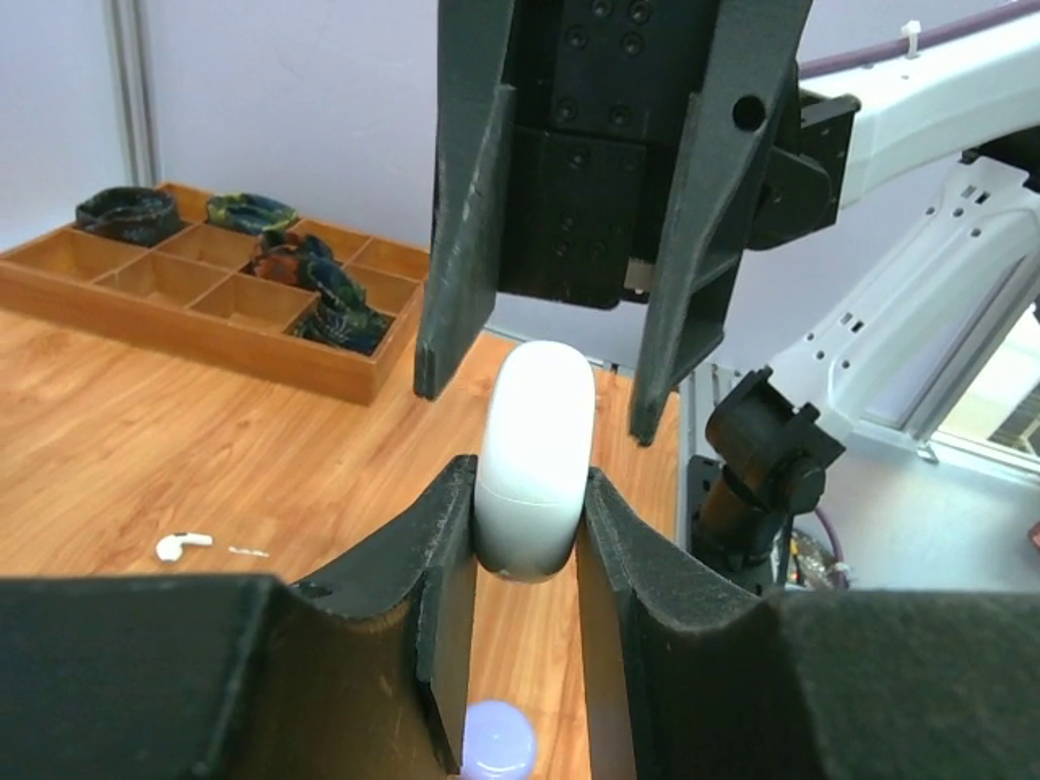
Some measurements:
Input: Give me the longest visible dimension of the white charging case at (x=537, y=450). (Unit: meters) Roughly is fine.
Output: 0.05 m
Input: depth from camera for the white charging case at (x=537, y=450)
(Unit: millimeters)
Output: 114 mm
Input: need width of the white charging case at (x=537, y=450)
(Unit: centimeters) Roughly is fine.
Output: 2 cm
